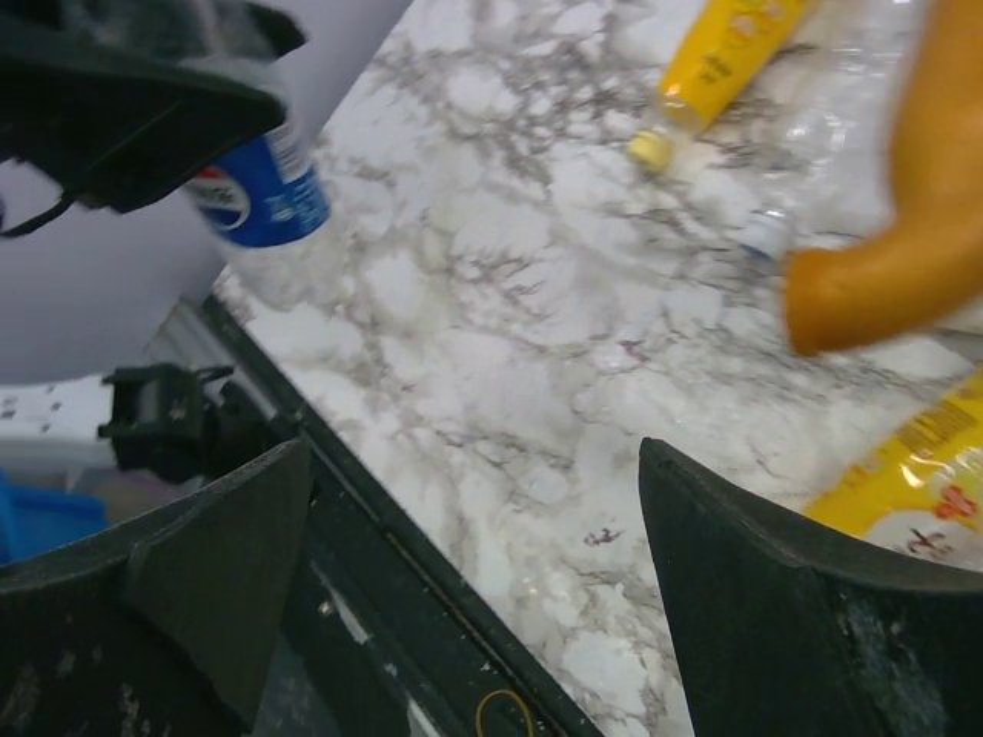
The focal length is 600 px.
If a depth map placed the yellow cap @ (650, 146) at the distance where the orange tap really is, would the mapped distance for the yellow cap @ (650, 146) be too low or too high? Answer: Too low
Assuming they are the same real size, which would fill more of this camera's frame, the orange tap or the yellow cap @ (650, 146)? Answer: The orange tap
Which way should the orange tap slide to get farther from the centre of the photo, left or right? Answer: Right
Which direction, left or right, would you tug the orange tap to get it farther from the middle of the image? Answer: Right
